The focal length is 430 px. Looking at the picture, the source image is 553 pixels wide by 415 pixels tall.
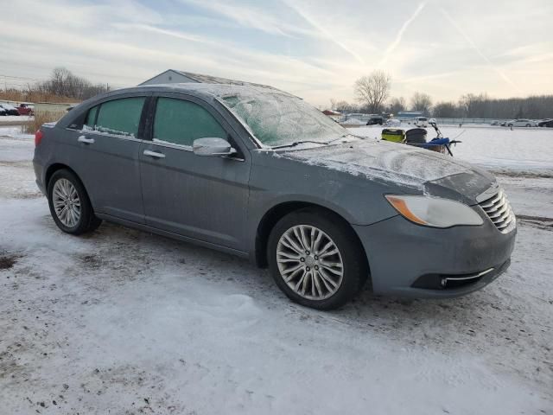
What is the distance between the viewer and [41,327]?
274 centimetres

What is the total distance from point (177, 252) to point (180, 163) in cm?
100

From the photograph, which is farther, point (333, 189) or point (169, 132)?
point (169, 132)

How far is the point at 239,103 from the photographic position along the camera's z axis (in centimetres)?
364

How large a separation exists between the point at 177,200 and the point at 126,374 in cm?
165

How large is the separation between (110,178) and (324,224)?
2294 millimetres

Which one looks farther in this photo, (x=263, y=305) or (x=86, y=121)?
(x=86, y=121)

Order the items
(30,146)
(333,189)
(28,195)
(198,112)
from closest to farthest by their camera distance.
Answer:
1. (333,189)
2. (198,112)
3. (28,195)
4. (30,146)

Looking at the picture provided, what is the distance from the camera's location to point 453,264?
8.58ft

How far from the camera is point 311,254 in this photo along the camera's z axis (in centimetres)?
300

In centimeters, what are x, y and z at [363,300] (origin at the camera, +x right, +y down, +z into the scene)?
(65, 70, 326)

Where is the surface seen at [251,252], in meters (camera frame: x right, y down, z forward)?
(-0.19, 0.34, 3.30)

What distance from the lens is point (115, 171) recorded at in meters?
4.05

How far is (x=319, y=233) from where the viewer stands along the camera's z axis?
2934 mm

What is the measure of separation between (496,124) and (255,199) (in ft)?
235

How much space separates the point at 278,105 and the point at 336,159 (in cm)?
112

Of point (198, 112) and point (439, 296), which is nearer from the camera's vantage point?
point (439, 296)

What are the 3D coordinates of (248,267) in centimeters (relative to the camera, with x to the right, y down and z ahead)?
(-25, 53, 385)

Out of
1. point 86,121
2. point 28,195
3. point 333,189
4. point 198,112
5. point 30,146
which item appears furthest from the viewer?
point 30,146

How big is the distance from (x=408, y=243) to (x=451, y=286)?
41 cm

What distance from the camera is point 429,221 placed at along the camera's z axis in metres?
2.62

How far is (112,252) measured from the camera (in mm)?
4125

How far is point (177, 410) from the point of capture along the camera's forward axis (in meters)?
2.05
